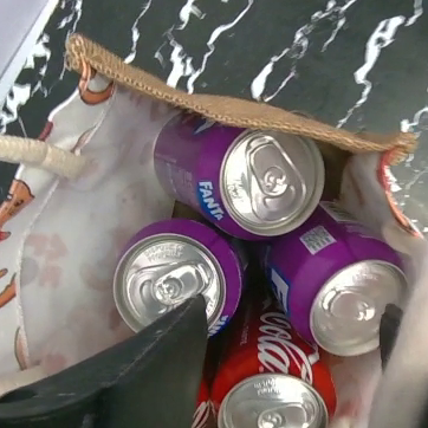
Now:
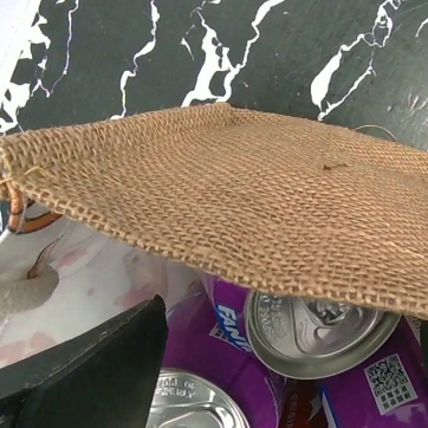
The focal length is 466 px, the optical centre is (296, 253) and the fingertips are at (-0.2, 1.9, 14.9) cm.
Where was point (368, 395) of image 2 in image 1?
[303, 249]
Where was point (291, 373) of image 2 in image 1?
[251, 229]
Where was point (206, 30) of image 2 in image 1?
[173, 47]
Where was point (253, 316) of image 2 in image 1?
[225, 187]
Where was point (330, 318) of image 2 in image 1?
[274, 191]
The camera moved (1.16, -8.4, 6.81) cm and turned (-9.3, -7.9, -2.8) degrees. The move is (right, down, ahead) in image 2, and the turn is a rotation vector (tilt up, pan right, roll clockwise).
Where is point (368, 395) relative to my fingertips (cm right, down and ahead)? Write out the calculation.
Same point in image 1: (303, 249)
Lens distortion: small
Without the rotation = (303, 249) rotated by (9.3, 7.9, 2.8) degrees = (371, 174)
Shift in y = 174 − 395 = -221 px
Pixels from centre = 174 − 253 = -79 px
Depth = (focal length × move down − pixels from centre × move ahead) / shift = (466 × (-8.4) − (-79) × 6.81) / (-221) = (-3914.4 − (-537.99)) / (-221) = -3376.41 / (-221) = 15.3 cm
Right of the camera = (x − centre x) × depth / focal length = (368 − 296) × 15.3 / 466 = 2.4 cm
Down from the camera = (y − centre y) × depth / focal length = (395 − 253) × 15.3 / 466 = 4.7 cm
Offset = (right, down, depth) − fingertips = (2.4, 4.7, 15.3) − (-0.2, 1.9, 14.9) = (2.6, 2.8, 0.4) cm
Would the fingertips close on that exact spot? no
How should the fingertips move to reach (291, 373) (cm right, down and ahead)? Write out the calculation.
Same point in image 1: (251, 229)
Lens distortion: small
Without the rotation = (251, 229) rotated by (9.3, 7.9, 2.8) degrees = (318, 151)
Shift in y = 151 − 373 = -222 px
Pixels from centre = 151 − 253 = -102 px
Depth = (focal length × move down − pixels from centre × move ahead) / shift = (466 × (-8.4) − (-102) × 6.81) / (-222) = (-3914.4 − (-694.62)) / (-222) = -3219.78 / (-222) = 14.5 cm
Right of the camera = (x − centre x) × depth / focal length = (291 − 296) × 14.5 / 466 = -0.2 cm
Down from the camera = (y − centre y) × depth / focal length = (373 − 253) × 14.5 / 466 = 3.7 cm
Offset = (right, down, depth) − fingertips = (-0.2, 3.7, 14.5) − (-0.2, 1.9, 14.9) = (0.0, 1.8, -0.4) cm
Would the fingertips close on that exact spot? yes
